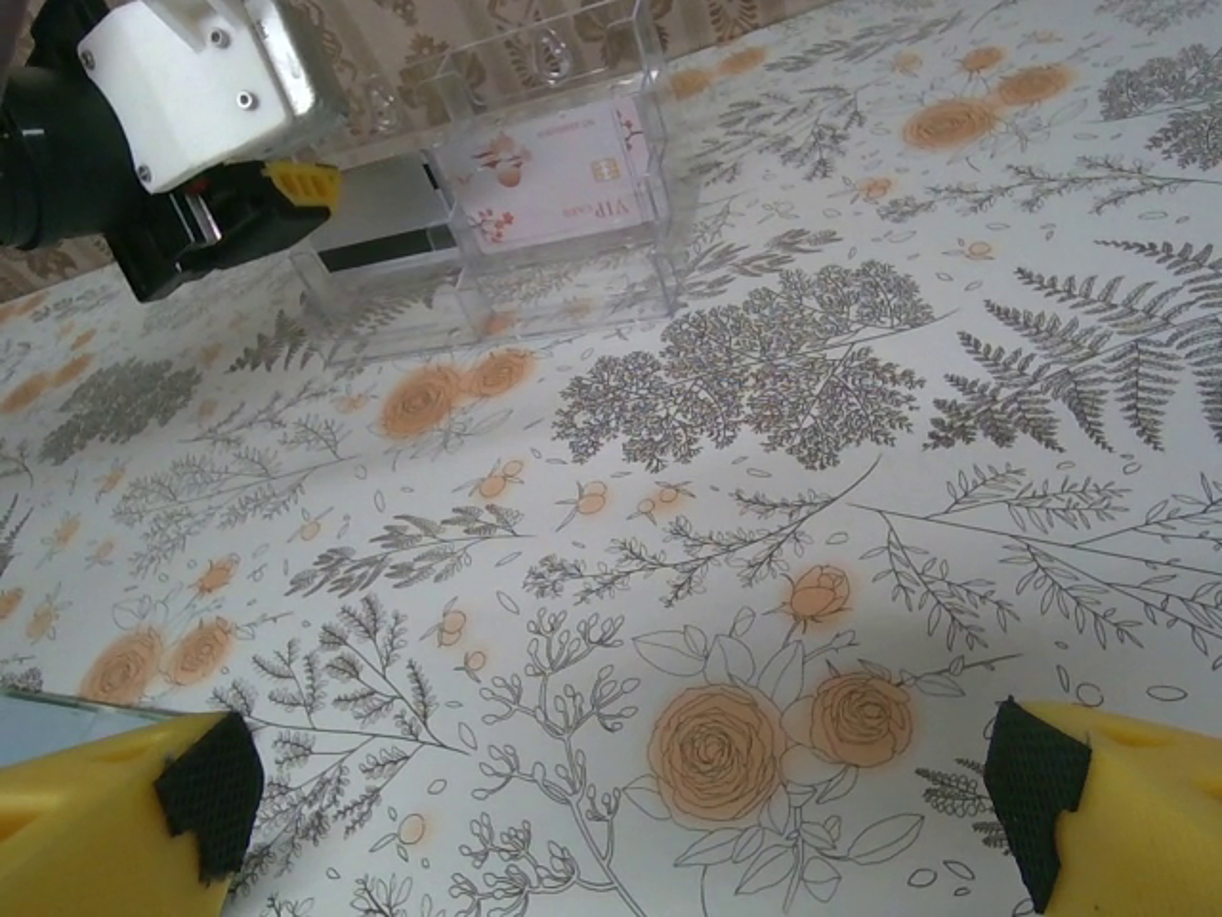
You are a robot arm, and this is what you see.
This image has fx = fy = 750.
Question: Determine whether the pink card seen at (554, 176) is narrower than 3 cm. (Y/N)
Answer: N

